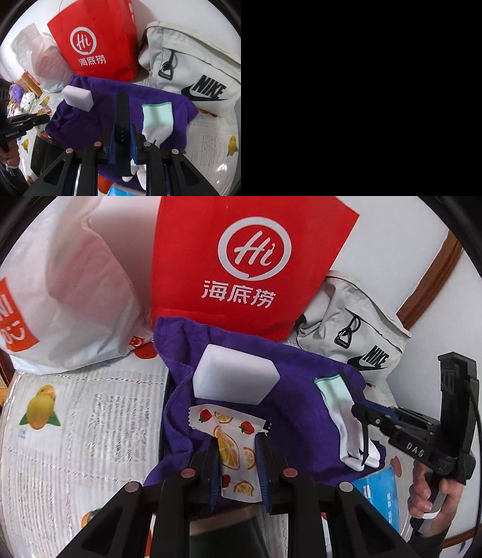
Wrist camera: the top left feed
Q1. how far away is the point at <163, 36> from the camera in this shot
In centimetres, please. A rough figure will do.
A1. Somewhere near 14 centimetres.

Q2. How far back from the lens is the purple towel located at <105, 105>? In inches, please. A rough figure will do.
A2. That's 10 inches.

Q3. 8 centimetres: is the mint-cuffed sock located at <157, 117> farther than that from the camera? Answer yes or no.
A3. Yes.

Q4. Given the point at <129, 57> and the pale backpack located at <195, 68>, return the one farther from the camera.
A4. The point at <129, 57> is the farther one.

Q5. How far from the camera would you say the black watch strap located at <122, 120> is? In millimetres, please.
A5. Maybe 121 millimetres.

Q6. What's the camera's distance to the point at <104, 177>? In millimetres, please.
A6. 137 millimetres.

